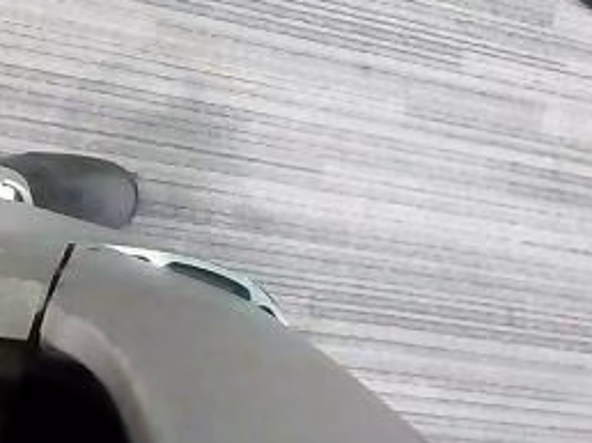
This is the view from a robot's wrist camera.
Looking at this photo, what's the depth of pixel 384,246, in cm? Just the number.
65.7
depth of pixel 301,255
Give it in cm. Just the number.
63.7
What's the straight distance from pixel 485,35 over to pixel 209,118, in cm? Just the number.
27.5
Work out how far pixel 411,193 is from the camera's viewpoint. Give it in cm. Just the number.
65.6
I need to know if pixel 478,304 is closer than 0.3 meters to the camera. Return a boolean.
false
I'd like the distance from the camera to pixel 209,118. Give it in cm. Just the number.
59.7
